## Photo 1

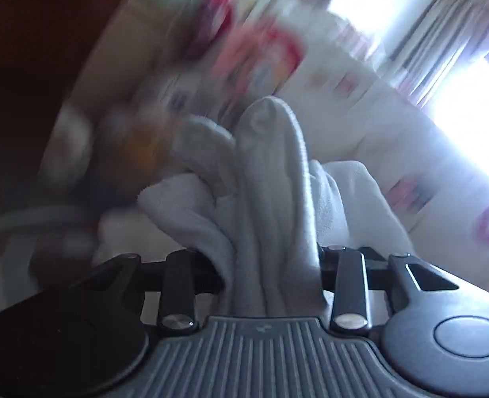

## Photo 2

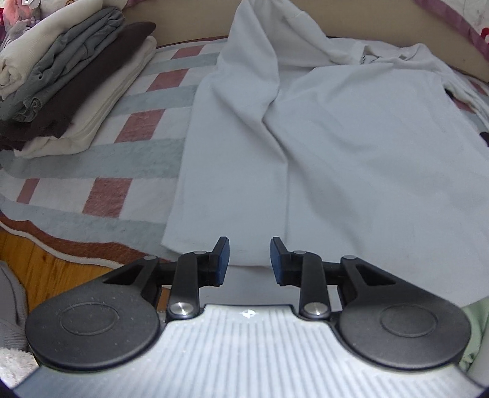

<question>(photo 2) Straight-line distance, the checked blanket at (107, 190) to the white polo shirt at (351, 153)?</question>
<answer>30 centimeters</answer>
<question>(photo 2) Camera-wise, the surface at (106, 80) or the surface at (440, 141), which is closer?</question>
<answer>The surface at (440, 141)</answer>
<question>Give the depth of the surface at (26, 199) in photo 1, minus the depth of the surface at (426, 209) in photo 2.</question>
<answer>11 centimeters</answer>
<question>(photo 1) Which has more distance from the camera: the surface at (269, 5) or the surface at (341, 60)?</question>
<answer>The surface at (269, 5)</answer>
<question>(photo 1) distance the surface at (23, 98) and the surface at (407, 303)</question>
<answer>32 centimeters</answer>
